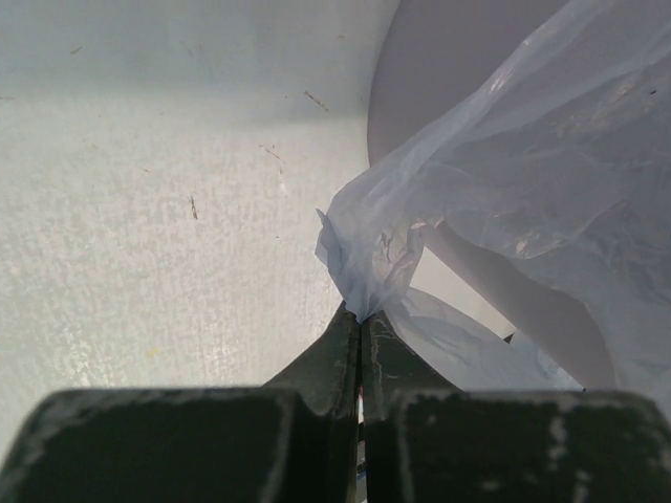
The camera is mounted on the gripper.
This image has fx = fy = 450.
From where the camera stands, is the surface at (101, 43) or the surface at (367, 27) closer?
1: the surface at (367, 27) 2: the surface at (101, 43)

2

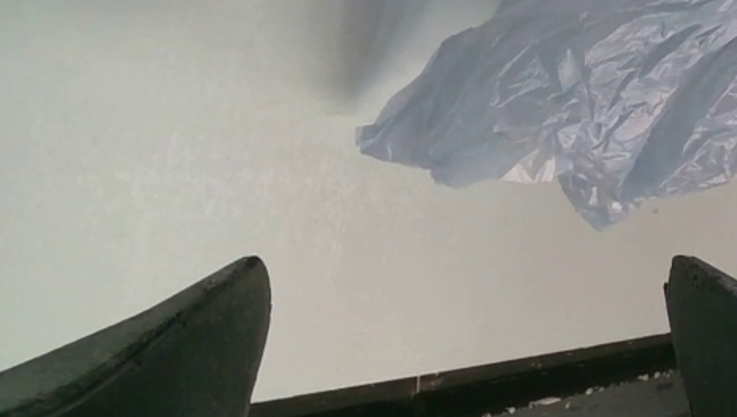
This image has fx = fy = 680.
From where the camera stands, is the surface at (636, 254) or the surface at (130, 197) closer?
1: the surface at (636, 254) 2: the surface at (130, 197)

2

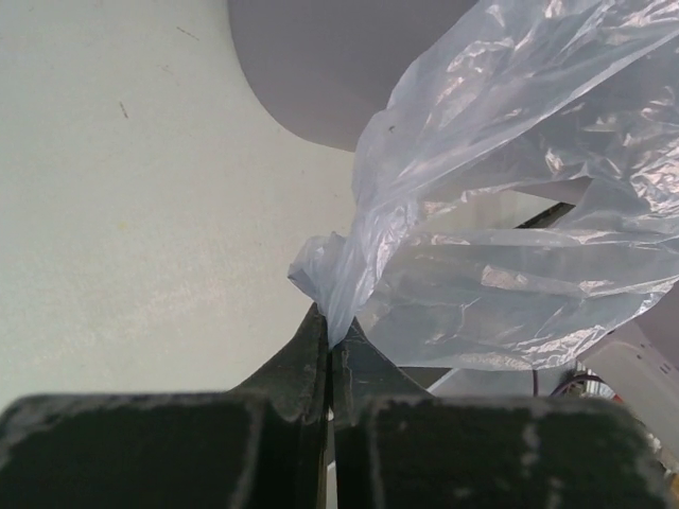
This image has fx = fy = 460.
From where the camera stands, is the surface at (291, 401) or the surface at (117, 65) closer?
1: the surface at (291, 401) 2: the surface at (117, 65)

1

